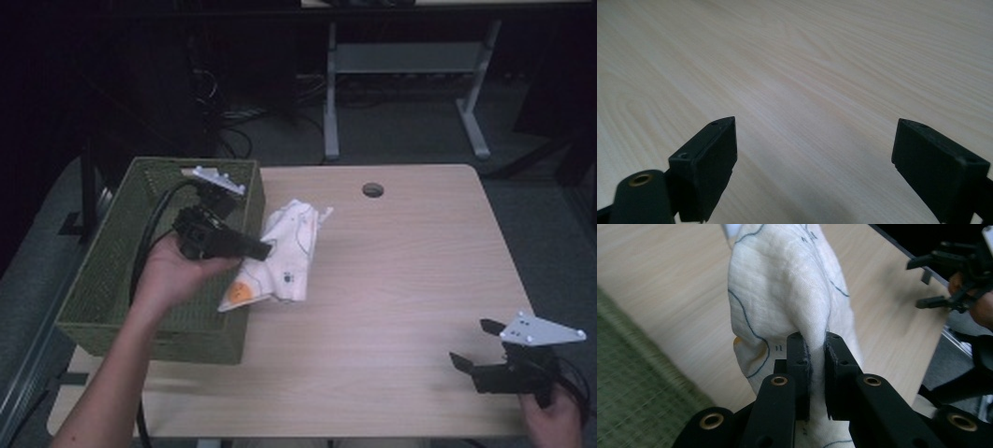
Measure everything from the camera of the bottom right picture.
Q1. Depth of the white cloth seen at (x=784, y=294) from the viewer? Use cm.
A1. 9.9 cm

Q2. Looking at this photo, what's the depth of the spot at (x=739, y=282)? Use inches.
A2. 4.2 in

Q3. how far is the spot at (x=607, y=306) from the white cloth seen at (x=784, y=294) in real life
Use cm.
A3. 29.2 cm

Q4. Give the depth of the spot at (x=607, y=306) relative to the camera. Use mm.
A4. 263 mm

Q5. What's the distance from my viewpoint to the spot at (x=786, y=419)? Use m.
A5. 0.054 m

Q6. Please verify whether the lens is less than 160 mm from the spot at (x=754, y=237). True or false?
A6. True

